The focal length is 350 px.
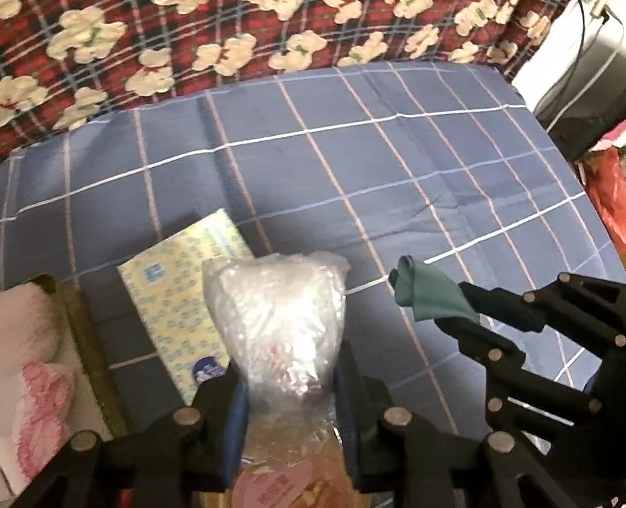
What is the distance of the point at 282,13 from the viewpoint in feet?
1.070

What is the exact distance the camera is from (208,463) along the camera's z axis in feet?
0.210

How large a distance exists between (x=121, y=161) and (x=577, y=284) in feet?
1.335

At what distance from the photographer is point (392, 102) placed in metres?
0.424

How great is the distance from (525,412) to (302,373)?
0.114m

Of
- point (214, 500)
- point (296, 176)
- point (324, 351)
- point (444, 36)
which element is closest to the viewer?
point (324, 351)

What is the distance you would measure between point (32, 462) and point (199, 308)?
167mm

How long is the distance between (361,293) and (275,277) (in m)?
0.210

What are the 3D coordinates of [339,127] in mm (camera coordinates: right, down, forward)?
(32, -148, 385)

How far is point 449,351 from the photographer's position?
297mm

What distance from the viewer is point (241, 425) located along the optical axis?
0.082 metres

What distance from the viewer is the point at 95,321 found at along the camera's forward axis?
0.249 m

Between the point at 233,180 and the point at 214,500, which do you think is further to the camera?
the point at 233,180

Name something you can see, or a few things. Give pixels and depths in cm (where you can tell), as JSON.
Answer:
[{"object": "table", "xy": [358, 161], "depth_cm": 36.8}, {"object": "clear plastic bag", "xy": [280, 319]}, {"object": "gold tray", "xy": [89, 329], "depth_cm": 23.3}]

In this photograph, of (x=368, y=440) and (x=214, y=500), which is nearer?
(x=368, y=440)

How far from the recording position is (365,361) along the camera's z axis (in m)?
0.279

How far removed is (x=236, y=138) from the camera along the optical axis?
1.154ft

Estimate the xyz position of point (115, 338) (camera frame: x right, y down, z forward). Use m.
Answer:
(-0.165, 0.070, 0.247)
